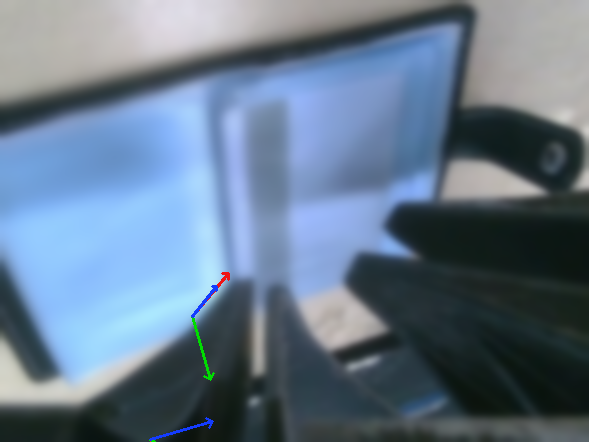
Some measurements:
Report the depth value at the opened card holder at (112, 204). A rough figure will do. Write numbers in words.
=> One hundred sixty-two millimetres.
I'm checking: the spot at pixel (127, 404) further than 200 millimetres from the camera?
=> No.
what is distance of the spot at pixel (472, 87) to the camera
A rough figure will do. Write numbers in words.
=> Two hundred two millimetres.
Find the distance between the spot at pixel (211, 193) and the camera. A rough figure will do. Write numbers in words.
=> One hundred seventy-four millimetres.
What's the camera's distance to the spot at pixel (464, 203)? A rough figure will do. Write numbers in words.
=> One hundred seventy-five millimetres.
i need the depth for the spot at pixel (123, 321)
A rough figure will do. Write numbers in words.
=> One hundred ninety-three millimetres.
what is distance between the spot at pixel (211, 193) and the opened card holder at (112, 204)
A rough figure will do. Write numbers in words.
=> Twenty-eight millimetres.
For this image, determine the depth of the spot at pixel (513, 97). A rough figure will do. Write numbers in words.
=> Two hundred fifteen millimetres.
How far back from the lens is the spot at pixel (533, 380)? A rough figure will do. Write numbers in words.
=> One hundred thirty-five millimetres.
